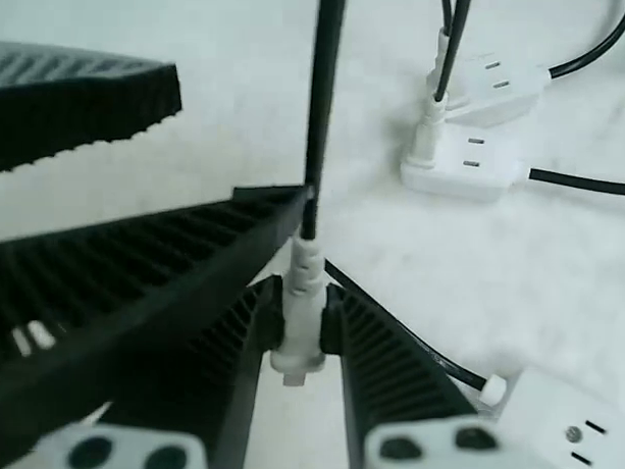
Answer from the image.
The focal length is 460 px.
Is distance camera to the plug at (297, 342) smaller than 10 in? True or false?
true
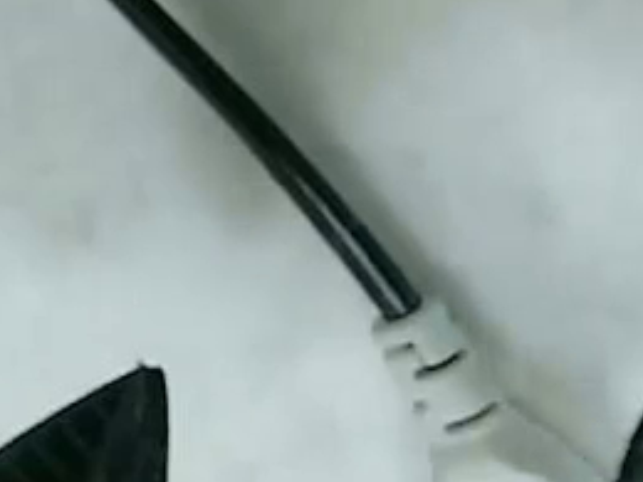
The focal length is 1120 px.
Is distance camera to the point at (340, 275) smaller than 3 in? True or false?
false
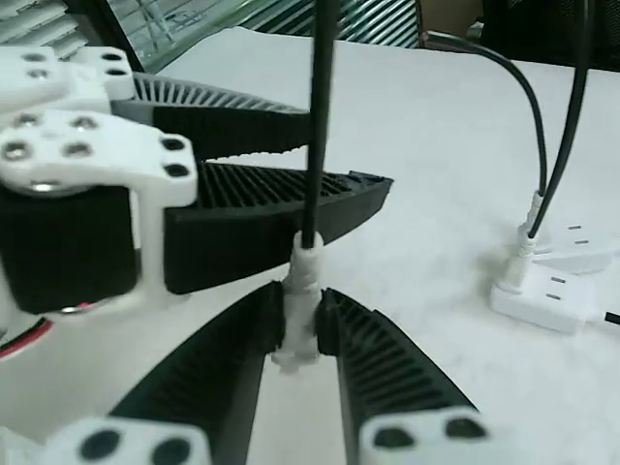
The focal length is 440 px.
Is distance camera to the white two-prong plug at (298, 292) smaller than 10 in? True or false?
true
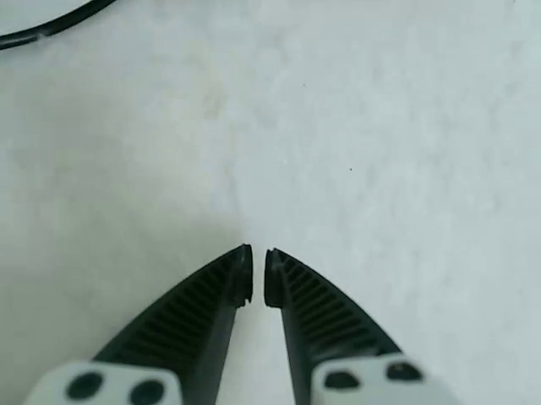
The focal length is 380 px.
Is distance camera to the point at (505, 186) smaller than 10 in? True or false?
true
